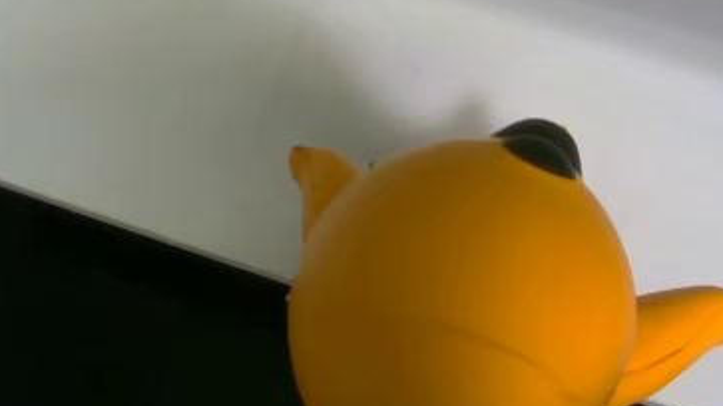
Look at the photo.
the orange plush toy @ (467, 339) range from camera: 66 millimetres
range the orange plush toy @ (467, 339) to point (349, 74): 203 millimetres
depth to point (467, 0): 267 millimetres
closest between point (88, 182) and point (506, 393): point (506, 393)
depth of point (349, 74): 257 millimetres
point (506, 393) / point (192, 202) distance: 194 millimetres
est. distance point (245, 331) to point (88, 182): 112 millimetres
